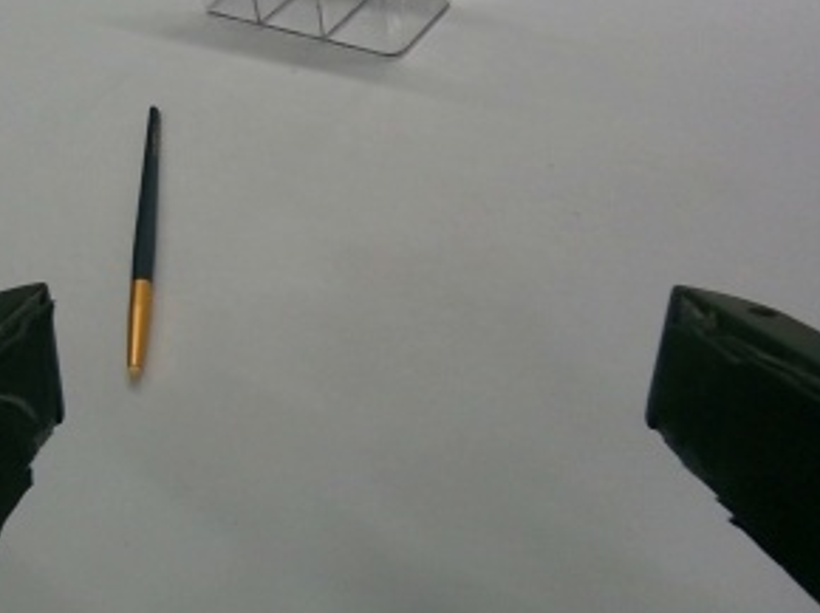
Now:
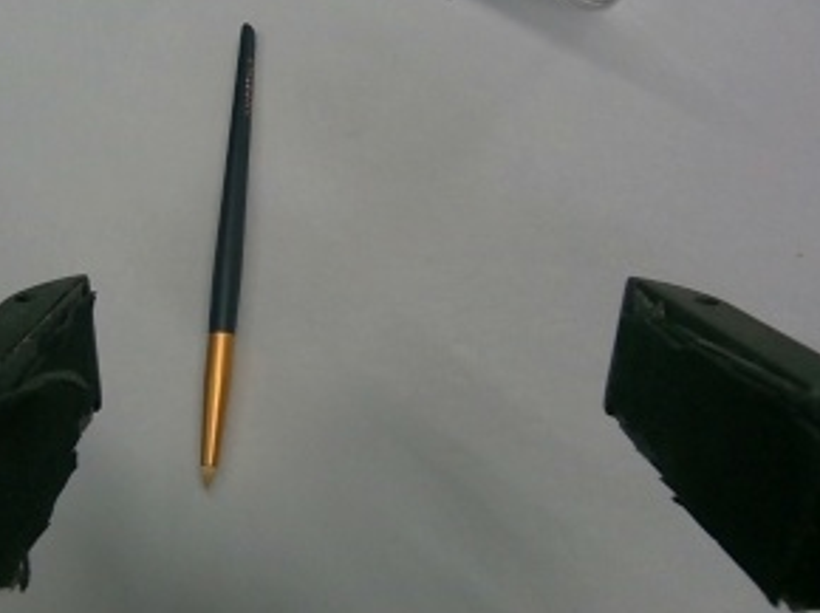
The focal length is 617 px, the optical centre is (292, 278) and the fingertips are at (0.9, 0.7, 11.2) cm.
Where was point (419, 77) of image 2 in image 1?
[277, 117]
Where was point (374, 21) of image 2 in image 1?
[243, 92]
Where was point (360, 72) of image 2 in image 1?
[235, 121]
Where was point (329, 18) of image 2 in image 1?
[212, 95]
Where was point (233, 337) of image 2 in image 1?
[150, 284]
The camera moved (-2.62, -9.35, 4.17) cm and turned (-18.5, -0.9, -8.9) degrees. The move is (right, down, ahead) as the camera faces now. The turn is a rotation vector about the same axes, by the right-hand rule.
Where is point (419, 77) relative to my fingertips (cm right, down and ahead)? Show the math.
Same point in image 1: (277, 117)
Lens distortion: small
Corrected for the turn = (277, 117) rotated by (18.5, 0.9, 8.9) degrees = (331, -123)
Parallax in y = -123 - 77 = -200 px
Pixels from centre = -123 - 278 = -401 px
Depth = (focal length × move down - pixels from centre × move ahead) / parallax = (617 × (-9.35) - (-401) × 4.17) / (-200) = (-5768.95 - (-1672.17)) / (-200) = -4096.78 / (-200) = 20.5 cm
Right of the camera = (x - centre x) × depth / focal length = (419 - 292) × 20.5 / 617 = 4.2 cm
Down from the camera = (y - centre y) × depth / focal length = (77 - 278) × 20.5 / 617 = -6.7 cm
Offset = (right, down, depth) - fingertips = (4.2, -6.7, 20.5) - (0.9, 0.7, 11.2) = (3.3, -7.4, 9.3) cm
Between the fingers? no
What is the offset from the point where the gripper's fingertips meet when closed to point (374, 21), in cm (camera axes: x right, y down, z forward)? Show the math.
Same point in image 1: (243, 92)
Lens distortion: small
Corrected for the turn = (243, 92) rotated by (18.5, 0.9, 8.9) degrees = (297, -163)
Parallax in y = -163 - 21 = -184 px
Pixels from centre = -163 - 278 = -441 px
Depth = (focal length × move down - pixels from centre × move ahead) / parallax = (617 × (-9.35) - (-441) × 4.17) / (-184) = (-5768.95 - (-1838.97)) / (-184) = -3929.98 / (-184) = 21.4 cm
Right of the camera = (x - centre x) × depth / focal length = (374 - 292) × 21.4 / 617 = 2.8 cm
Down from the camera = (y - centre y) × depth / focal length = (21 - 278) × 21.4 / 617 = -8.9 cm
Offset = (right, down, depth) - fingertips = (2.8, -8.9, 21.4) - (0.9, 0.7, 11.2) = (1.9, -9.6, 10.2) cm
Between the fingers? no
